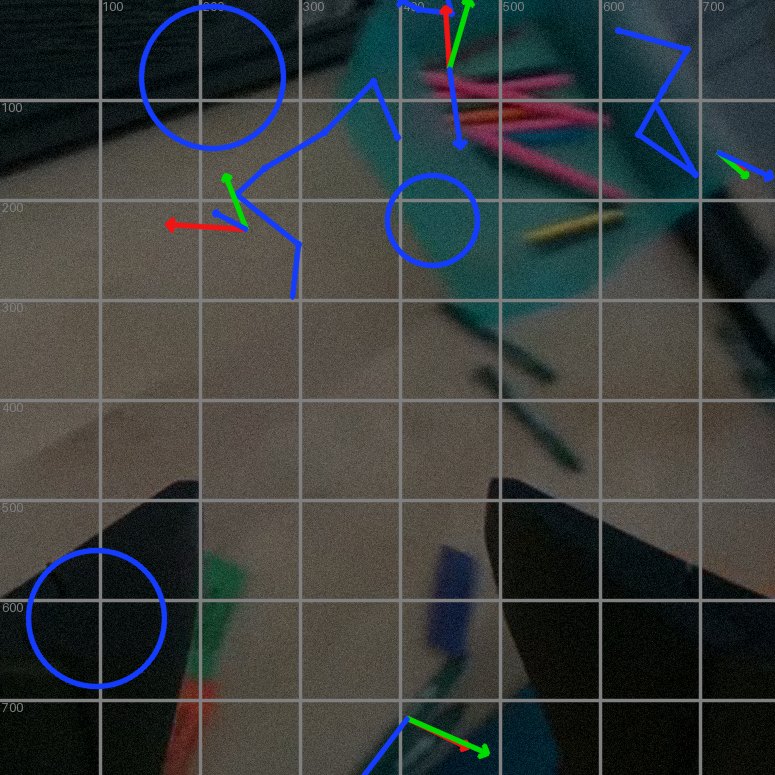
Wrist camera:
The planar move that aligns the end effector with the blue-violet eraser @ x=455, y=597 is 7 centimeters right and 16 centimeters down.
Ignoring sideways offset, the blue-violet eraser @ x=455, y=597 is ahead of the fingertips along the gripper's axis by 19 centimeters.
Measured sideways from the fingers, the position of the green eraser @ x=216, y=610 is 4 centimeters left.
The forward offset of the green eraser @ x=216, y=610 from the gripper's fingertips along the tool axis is 14 centimeters.
